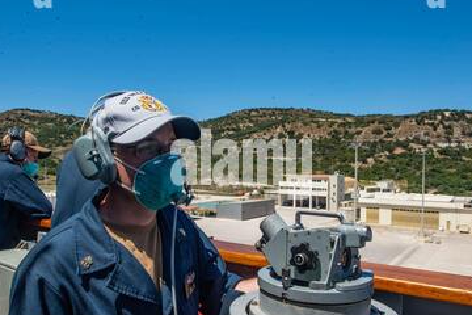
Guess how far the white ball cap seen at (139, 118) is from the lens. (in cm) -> 147.7 centimeters
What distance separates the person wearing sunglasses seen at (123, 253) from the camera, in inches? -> 55.8 inches
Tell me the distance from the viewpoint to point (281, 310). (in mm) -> 1306 millimeters
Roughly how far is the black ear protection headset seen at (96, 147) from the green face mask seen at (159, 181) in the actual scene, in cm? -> 17.3 centimeters
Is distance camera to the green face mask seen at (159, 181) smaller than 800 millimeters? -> No
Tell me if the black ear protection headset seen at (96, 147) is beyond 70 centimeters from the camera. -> Yes
